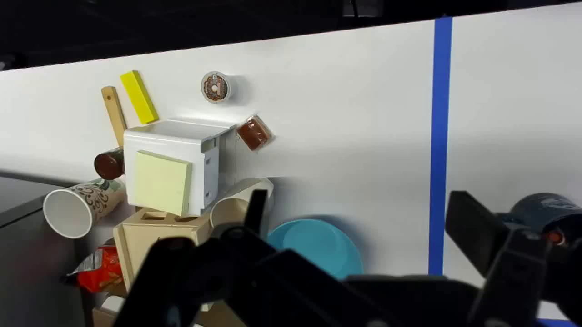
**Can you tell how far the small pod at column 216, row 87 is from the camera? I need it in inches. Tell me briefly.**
The distance from the camera to the small pod at column 216, row 87 is 21 in.

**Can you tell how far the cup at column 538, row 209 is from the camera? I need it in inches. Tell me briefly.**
The distance from the camera to the cup at column 538, row 209 is 19 in.

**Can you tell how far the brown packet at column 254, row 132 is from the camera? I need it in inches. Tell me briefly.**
The distance from the camera to the brown packet at column 254, row 132 is 22 in.

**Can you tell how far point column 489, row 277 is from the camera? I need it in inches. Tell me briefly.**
The distance from the camera to point column 489, row 277 is 3 in.

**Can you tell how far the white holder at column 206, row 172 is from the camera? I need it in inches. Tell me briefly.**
The distance from the camera to the white holder at column 206, row 172 is 19 in.

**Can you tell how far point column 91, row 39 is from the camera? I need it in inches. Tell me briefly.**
The distance from the camera to point column 91, row 39 is 57 in.

